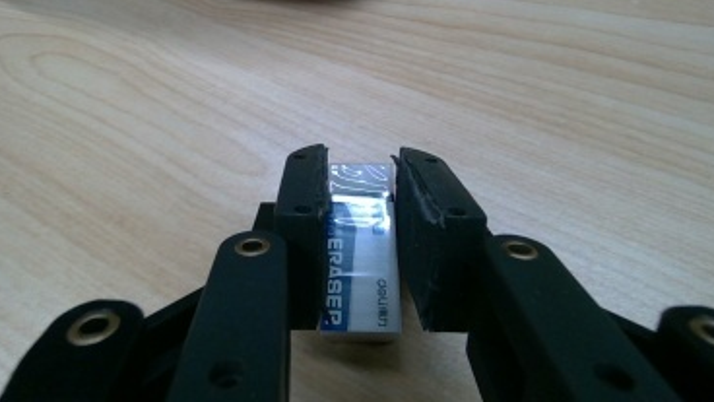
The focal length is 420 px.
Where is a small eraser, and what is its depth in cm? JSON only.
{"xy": [359, 313], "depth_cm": 7.8}
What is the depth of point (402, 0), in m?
0.161
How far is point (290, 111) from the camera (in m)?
0.136
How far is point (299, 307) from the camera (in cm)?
7.7
